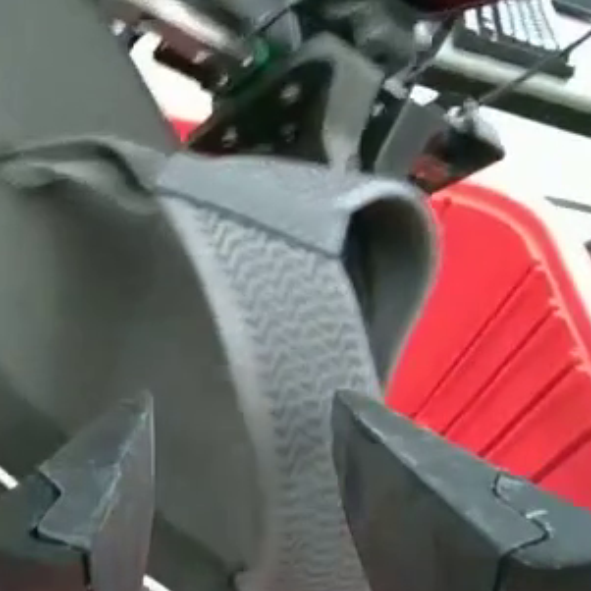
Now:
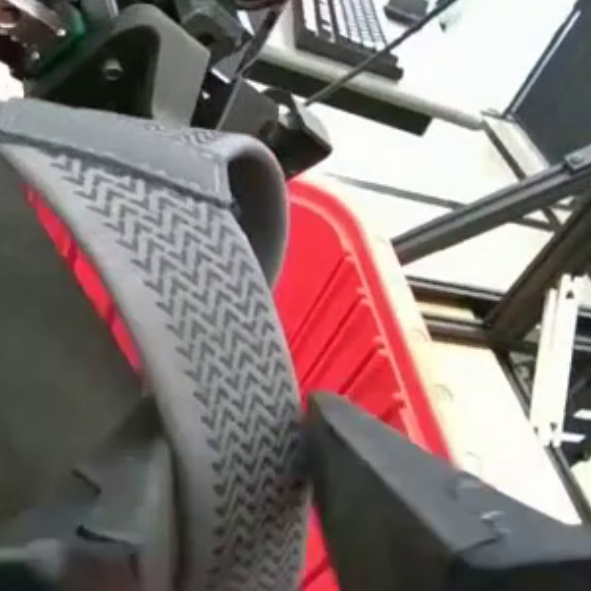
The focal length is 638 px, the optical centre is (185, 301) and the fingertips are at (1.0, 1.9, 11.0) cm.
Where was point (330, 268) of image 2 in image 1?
[516, 277]
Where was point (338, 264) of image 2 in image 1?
[525, 273]
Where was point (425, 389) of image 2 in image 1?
out of view
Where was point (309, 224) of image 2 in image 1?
[491, 231]
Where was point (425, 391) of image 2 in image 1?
out of view
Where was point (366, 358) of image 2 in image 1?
[560, 373]
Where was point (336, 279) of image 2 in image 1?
[522, 289]
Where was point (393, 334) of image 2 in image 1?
out of view
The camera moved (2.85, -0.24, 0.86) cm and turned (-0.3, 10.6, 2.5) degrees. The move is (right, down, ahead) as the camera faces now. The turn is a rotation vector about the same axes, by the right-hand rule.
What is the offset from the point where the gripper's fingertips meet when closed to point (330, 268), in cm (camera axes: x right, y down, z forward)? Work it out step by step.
In image 1: (516, 277)
Lens distortion: small
Without the rotation = (516, 277) rotated by (0.3, -10.6, -2.5) degrees = (377, 265)
Disparity in x = 377 − 330 = 47 px
Pixels from centre = 377 − 185 = 192 px
Depth = (focal length × move right − pixels from centre × move ahead) / disparity = (638 × 2.85 − 192 × 0.86) / 47 = (1818.3 − 165.12) / 47 = 1653.18 / 47 = 35.2 cm
Right of the camera = (x − centre x) × depth / focal length = (330 − 185) × 35.2 / 638 = 8.0 cm
Down from the camera = (y − centre y) × depth / focal length = (268 − 301) × 35.2 / 638 = -1.8 cm
Offset = (right, down, depth) − fingertips = (8.0, -1.8, 35.2) − (1.0, 1.9, 11.0) = (7.0, -3.7, 24.2) cm
Is that point where the fingertips would close? no
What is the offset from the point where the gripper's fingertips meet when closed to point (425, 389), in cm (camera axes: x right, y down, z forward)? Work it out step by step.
In image 1: out of view, so can't triangulate
Depth by eye ≈ 26.4 cm
Right of the camera = (x − centre x) × depth / focal length = (425 − 185) × 26.4 / 638 = 9.9 cm
Down from the camera = (y − centre y) × depth / focal length = (389 − 301) × 26.4 / 638 = 3.6 cm
Offset = (right, down, depth) − fingertips = (9.9, 3.6, 26.4) − (1.0, 1.9, 11.0) = (8.9, 1.7, 15.4) cm
Is that point where the fingertips would close? no
